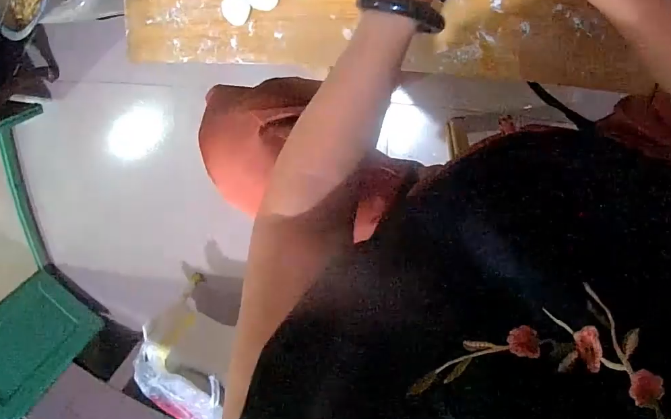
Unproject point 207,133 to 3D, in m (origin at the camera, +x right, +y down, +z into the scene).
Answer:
(-0.168, -0.094, 0.517)

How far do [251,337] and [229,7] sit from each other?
15.46 inches

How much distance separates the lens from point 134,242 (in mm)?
1589

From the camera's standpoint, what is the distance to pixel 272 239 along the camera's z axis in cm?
31.2

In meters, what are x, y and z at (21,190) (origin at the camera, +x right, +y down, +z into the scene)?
(-1.596, -0.026, 1.659)

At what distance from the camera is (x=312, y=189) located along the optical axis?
314 millimetres

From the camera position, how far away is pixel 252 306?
0.275 m

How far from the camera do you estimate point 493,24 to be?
15.02 inches

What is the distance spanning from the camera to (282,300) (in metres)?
0.268

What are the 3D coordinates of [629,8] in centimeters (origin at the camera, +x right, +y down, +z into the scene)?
(22.9, -15.4, 23.9)

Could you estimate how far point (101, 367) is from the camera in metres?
1.498

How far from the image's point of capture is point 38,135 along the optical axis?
1471 millimetres

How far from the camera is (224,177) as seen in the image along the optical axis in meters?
0.493
